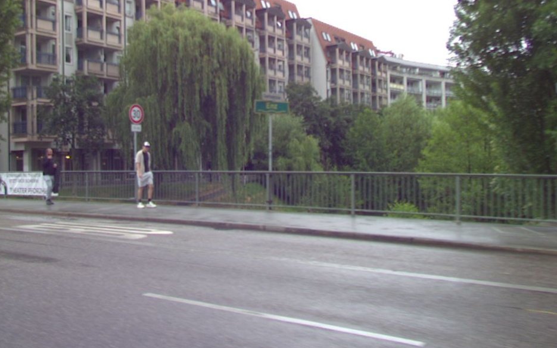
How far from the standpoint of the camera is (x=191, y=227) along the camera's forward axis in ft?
42.7

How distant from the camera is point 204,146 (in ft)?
152

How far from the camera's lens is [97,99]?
42.1 metres

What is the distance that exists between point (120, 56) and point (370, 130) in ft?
99.7

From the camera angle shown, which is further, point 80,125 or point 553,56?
point 80,125

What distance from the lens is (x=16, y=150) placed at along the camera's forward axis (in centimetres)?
4580

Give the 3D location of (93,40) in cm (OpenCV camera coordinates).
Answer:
(-1621, -1130, 4992)

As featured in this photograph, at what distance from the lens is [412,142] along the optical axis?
77.5m

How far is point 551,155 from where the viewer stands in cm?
1720

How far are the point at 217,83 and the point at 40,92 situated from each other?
1541 cm

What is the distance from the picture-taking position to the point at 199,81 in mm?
43858

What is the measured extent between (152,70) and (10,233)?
3372 centimetres

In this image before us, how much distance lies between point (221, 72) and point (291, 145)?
1752cm

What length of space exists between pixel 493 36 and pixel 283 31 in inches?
2556

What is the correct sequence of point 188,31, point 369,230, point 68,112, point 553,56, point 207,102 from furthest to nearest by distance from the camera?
point 207,102 > point 188,31 > point 68,112 > point 553,56 > point 369,230

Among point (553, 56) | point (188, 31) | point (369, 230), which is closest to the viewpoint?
point (369, 230)

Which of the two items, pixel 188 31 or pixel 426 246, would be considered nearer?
pixel 426 246

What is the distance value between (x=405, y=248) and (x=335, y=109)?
65.8 meters

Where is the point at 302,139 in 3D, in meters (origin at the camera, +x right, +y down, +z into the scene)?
(2.29, -3.37, 60.41)

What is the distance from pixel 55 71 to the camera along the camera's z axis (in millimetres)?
46508

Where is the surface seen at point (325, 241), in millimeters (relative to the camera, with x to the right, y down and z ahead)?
(815, 1183, 11030)

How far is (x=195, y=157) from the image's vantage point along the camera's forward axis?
44525 millimetres

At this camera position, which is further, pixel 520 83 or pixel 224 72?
pixel 224 72
